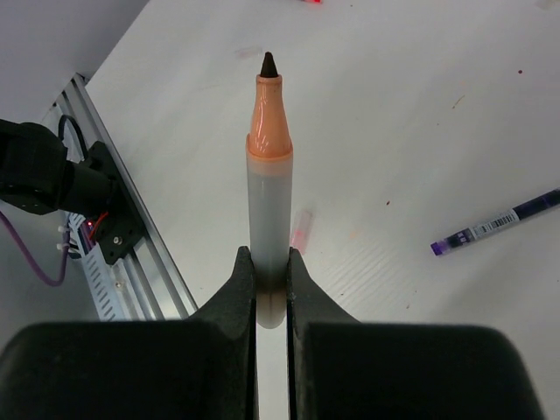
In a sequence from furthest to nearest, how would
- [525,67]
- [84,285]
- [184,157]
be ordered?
1. [84,285]
2. [184,157]
3. [525,67]

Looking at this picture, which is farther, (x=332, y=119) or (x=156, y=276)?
(x=156, y=276)

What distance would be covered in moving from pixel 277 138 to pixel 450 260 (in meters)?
0.205

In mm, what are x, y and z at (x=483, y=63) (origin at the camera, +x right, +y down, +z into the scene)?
(163, -117, 269)

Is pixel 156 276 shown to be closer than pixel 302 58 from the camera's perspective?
No

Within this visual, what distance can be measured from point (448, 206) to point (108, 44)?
65.0 cm

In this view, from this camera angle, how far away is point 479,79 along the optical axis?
26.8cm

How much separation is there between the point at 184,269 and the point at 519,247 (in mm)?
305

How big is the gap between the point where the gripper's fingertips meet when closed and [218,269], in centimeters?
21.4

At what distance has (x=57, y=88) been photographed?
629 millimetres

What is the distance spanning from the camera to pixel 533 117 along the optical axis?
243 mm

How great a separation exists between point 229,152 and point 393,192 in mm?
187

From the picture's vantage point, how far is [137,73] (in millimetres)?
520

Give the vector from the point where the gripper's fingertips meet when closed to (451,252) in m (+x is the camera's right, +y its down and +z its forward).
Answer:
(0.128, 0.010, 0.099)

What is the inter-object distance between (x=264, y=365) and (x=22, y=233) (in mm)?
514

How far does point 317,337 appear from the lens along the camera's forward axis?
0.039 metres

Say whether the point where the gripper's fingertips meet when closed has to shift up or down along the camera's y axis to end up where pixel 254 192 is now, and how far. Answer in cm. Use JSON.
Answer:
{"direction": "up", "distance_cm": 2.6}

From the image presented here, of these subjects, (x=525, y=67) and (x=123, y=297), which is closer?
(x=525, y=67)

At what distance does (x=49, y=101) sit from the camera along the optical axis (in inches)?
25.07

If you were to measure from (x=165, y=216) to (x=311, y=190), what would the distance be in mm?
191

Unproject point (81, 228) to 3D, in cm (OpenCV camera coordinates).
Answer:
(-28.1, 2.6, 48.6)

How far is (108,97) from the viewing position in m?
0.546

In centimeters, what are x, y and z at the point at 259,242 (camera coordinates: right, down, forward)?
(-0.7, 1.1, 11.7)

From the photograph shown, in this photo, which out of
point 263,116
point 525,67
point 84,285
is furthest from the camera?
point 84,285

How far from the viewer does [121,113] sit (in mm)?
515

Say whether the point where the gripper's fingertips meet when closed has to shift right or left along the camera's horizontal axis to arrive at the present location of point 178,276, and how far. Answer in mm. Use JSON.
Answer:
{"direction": "left", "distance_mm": 107}

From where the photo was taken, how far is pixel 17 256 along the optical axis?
558mm
